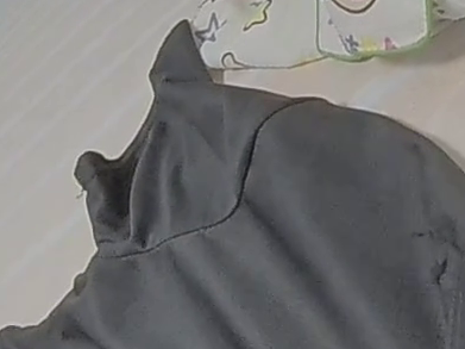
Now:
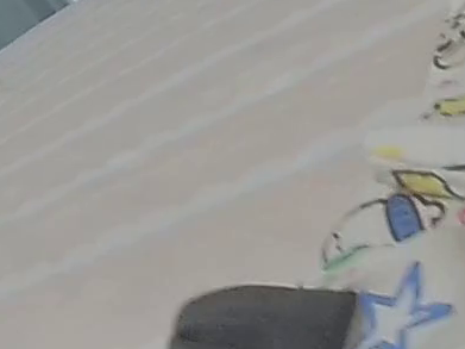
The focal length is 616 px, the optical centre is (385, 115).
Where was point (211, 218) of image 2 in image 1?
[145, 43]
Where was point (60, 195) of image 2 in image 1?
[57, 79]
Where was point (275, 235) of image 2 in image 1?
hidden
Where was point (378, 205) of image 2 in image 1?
out of view
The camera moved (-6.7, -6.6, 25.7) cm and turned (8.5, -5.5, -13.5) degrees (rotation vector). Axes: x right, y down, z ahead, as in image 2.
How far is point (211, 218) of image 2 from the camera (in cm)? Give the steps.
Same point in image 1: (145, 43)
Lens distortion: too large to triangulate
Estimated depth ≈ 24.4 cm
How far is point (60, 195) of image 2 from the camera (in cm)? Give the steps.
Same point in image 1: (57, 79)
Lens distortion: too large to triangulate
Estimated depth ≈ 34.7 cm
